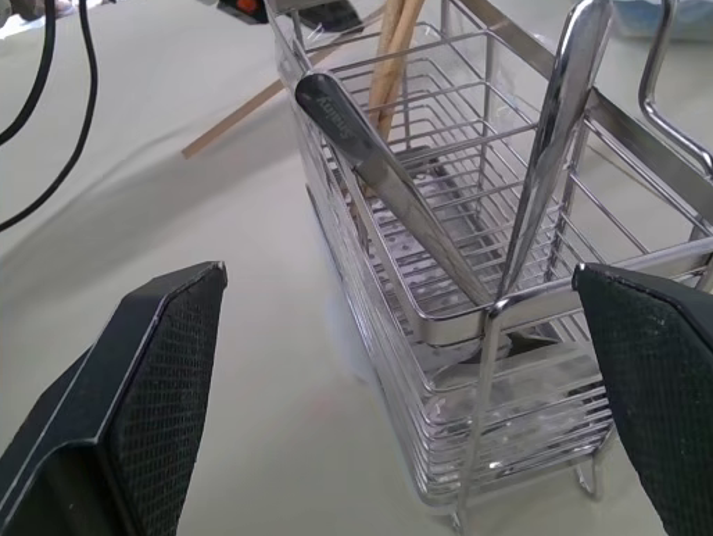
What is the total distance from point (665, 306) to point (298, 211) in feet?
0.941

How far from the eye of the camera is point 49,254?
34.2 cm

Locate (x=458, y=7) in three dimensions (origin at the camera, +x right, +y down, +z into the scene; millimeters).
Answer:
(43, -111, 233)

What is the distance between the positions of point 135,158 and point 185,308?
0.365 meters

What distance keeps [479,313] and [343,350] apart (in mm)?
162

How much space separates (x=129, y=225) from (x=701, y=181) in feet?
1.043

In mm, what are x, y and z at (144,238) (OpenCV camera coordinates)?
(-136, -19, 344)

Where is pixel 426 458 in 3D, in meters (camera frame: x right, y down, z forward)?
(0.022, 0.062, 0.182)

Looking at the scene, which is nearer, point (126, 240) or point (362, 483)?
point (362, 483)

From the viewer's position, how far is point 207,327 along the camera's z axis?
88 mm

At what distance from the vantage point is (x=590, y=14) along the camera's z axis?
0.152m

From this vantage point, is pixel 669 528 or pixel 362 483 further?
pixel 362 483

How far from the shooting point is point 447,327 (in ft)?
0.398

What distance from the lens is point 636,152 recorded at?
15.6 cm

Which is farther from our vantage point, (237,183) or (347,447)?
(237,183)

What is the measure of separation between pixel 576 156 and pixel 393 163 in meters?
0.069

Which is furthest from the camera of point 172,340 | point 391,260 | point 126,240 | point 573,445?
point 126,240

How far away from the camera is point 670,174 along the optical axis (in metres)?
0.148

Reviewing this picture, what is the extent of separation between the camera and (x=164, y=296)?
0.233 feet

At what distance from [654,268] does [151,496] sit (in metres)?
0.110

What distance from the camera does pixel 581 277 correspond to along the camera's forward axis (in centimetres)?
10.2

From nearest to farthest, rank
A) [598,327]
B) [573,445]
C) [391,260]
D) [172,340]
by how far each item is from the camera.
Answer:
[172,340] → [598,327] → [391,260] → [573,445]

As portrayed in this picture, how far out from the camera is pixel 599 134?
16.6 cm
